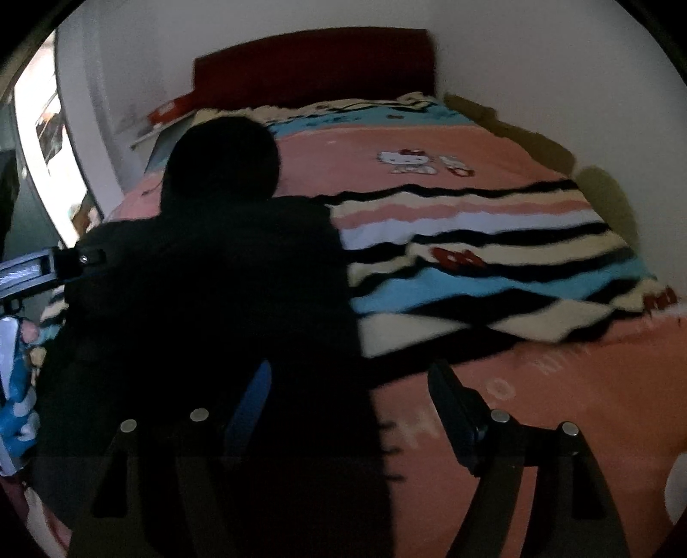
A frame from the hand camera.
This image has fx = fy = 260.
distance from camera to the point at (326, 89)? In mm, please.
1193 mm.
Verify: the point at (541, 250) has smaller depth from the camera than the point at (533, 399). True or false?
False.
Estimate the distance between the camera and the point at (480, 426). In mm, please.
68 mm.
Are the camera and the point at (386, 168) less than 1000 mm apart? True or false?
True.
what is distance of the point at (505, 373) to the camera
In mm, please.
207 mm.
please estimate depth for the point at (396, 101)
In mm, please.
1135 mm.
